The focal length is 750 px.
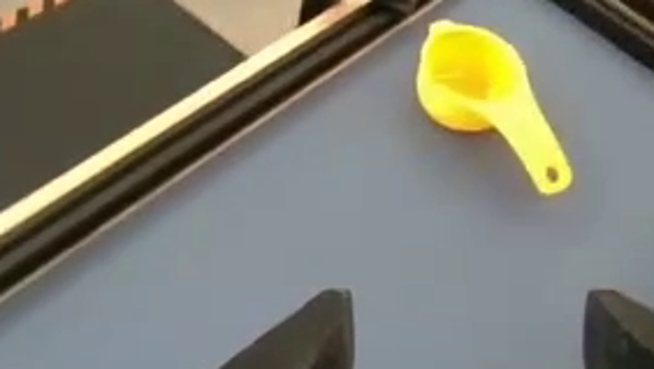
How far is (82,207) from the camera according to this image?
1.406 ft

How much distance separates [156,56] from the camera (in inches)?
65.61

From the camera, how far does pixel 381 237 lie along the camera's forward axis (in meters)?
0.460

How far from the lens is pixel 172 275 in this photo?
0.428 m

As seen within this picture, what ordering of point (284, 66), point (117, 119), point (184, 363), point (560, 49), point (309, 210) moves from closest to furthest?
point (184, 363)
point (309, 210)
point (284, 66)
point (560, 49)
point (117, 119)

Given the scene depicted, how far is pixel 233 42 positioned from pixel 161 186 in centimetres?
136.2

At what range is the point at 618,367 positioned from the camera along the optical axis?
3.50 inches

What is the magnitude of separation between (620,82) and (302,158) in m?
0.268

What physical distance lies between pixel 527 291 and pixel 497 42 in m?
0.176

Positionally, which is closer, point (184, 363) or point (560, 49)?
point (184, 363)

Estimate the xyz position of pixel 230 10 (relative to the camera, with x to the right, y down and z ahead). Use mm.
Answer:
(-227, -418, 1844)

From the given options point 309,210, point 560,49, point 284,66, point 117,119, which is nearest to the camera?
point 309,210

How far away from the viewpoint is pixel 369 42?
55.5 cm

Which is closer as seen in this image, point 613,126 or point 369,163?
point 369,163

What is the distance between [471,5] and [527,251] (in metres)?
0.227

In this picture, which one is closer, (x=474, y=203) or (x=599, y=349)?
(x=599, y=349)

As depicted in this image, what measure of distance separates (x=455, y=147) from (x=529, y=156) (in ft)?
0.188

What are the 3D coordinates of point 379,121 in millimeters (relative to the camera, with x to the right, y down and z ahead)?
(37, -43, 513)

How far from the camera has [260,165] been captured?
0.480 meters

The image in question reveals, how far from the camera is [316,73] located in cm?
52.6

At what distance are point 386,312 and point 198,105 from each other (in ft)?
0.574

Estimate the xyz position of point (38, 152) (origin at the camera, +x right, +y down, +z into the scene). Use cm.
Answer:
(-54.2, -6.1, 148.3)

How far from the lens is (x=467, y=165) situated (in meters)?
0.502
